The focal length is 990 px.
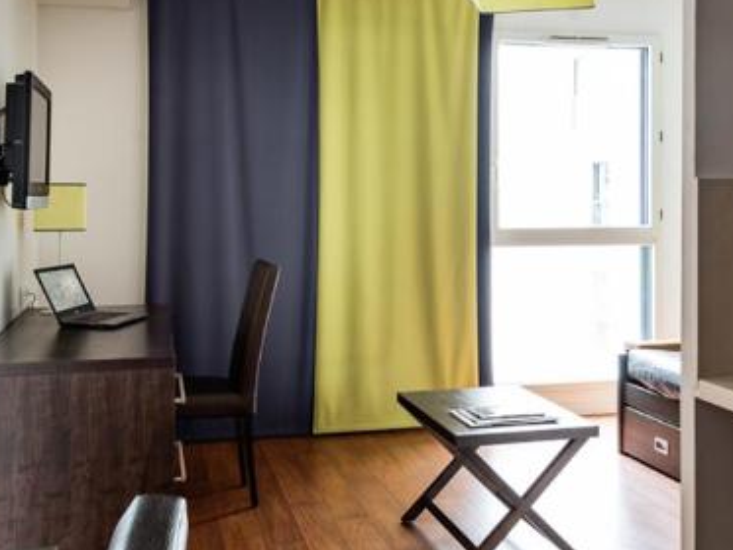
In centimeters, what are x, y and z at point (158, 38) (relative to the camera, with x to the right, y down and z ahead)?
(-108, -125, 520)

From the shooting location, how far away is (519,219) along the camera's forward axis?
5.80m

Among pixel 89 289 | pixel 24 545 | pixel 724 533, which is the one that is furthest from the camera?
pixel 89 289

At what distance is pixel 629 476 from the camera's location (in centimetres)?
462

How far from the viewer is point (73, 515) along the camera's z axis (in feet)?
10.7

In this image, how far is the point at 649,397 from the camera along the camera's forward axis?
189 inches

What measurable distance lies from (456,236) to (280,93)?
4.12 feet

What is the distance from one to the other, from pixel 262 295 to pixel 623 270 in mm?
2684

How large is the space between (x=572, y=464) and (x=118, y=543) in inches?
160

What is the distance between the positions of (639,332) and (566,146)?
4.09ft

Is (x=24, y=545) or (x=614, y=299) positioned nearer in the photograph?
(x=24, y=545)

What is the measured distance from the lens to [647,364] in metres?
4.82

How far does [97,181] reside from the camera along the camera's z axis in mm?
5281

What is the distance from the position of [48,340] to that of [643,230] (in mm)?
3622

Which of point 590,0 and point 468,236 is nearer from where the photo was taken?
point 590,0

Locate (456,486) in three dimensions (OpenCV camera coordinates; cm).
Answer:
(41, 94, 443)

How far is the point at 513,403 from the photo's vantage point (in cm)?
384

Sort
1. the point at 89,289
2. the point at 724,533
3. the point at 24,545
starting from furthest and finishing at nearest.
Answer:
the point at 89,289 > the point at 24,545 > the point at 724,533

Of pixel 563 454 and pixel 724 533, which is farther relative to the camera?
pixel 563 454

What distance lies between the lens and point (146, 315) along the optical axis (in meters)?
4.62

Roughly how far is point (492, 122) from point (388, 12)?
87 cm

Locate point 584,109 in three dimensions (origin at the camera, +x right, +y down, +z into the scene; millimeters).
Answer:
(1325, -1006, 5866)

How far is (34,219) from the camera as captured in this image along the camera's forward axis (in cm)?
448
